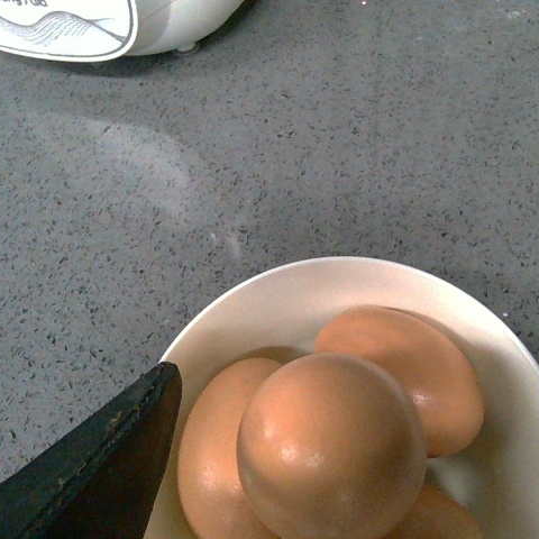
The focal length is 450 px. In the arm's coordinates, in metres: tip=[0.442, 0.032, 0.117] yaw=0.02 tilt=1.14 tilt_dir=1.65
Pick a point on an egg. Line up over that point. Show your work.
Egg: pixel (332, 448)
Spot straight below the gripper: (350, 375)
Offset right in the image ~ -0.003 m
Offset up in the image ~ -0.019 m
Image right, in the arm's axes = (cos(yaw), sin(yaw)) = (cos(0.02), sin(0.02)) = (1.000, 0.020)
Image up, in the arm's axes = (-sin(yaw), cos(yaw)) = (-0.020, 1.000)
Move = offset right * image right + offset up * image up = -0.003 * (1.000, 0.020) + (-0.019) * (-0.020, 1.000) = (-0.003, -0.019) m
Target = tip + move = (0.442, 0.032) + (-0.003, -0.019) = (0.439, 0.013) m
Distance to move = sqrt((-0.003)**2 + (-0.019)**2) = 0.019 m
Lined up to begin with (within 0.02 m)? 0.019 < 0.02, so yes
